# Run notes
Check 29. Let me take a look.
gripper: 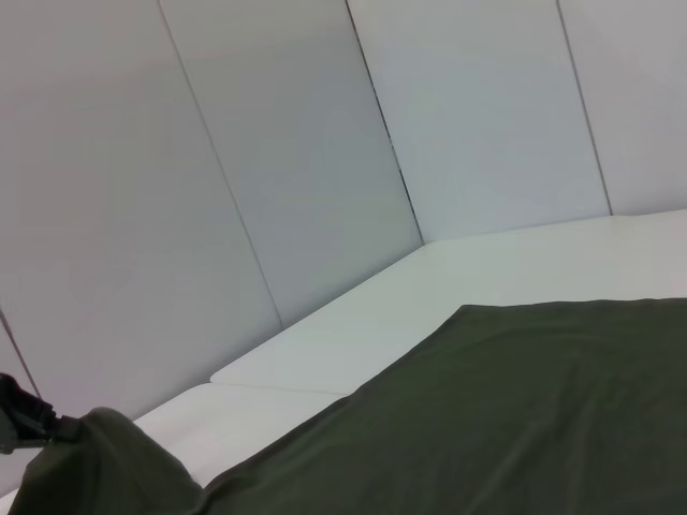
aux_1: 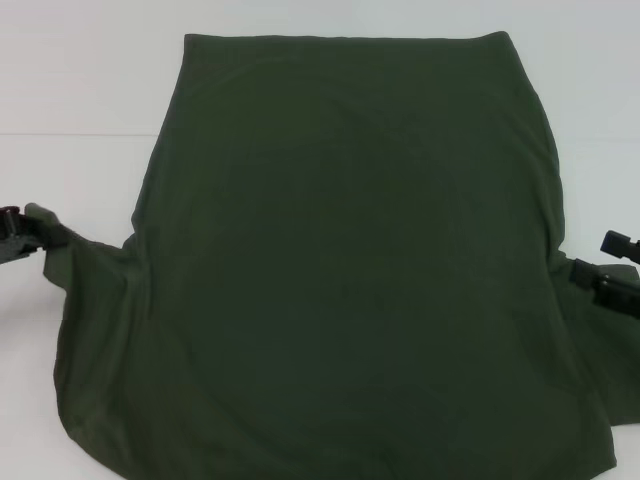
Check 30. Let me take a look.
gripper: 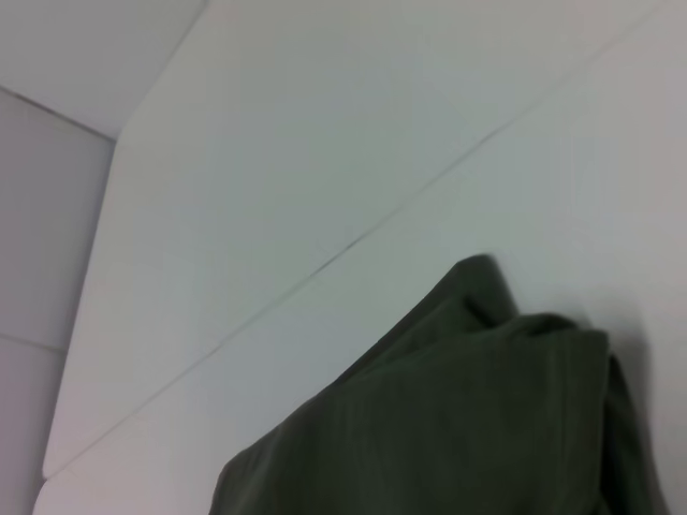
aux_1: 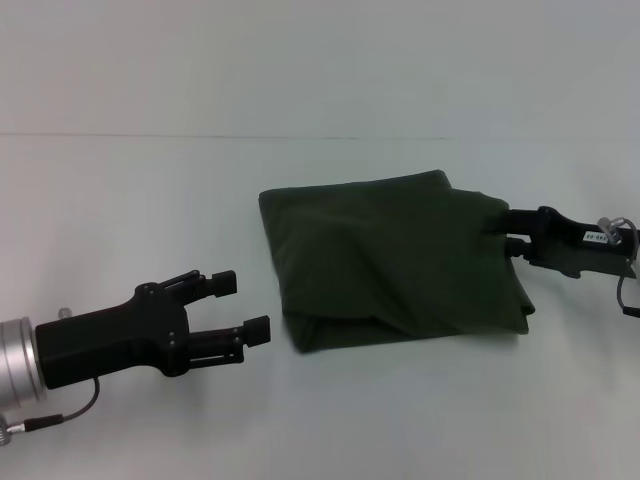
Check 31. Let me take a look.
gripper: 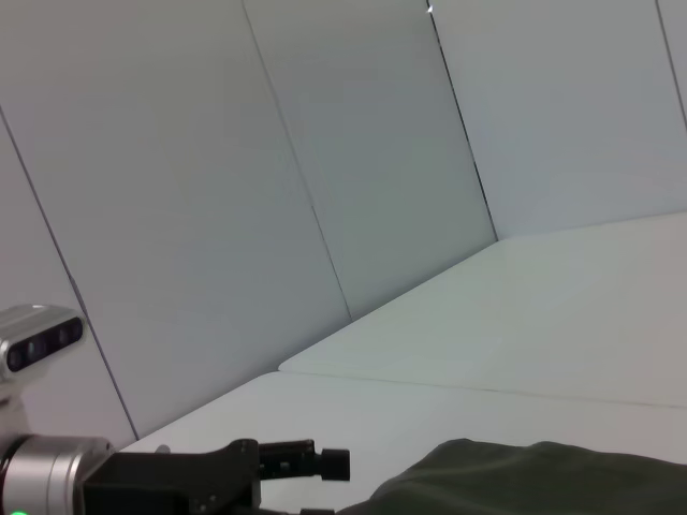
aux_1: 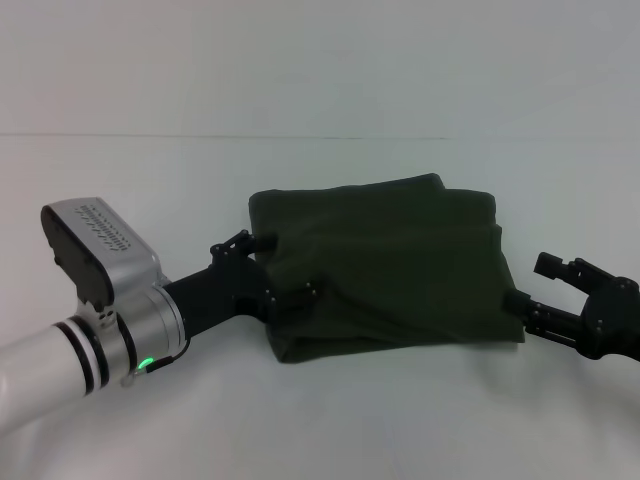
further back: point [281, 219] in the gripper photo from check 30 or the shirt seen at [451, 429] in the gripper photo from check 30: point [281, 219] in the gripper photo from check 30
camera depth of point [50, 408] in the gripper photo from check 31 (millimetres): 820
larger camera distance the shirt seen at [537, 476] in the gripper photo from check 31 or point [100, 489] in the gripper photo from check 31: shirt seen at [537, 476] in the gripper photo from check 31
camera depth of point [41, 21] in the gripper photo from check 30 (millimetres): 951
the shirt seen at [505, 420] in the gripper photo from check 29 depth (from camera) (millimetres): 564
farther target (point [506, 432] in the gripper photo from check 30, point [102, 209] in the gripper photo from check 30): point [102, 209] in the gripper photo from check 30
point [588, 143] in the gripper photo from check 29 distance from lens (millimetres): 1052
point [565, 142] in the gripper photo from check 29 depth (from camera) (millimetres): 1079
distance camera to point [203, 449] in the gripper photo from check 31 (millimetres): 750
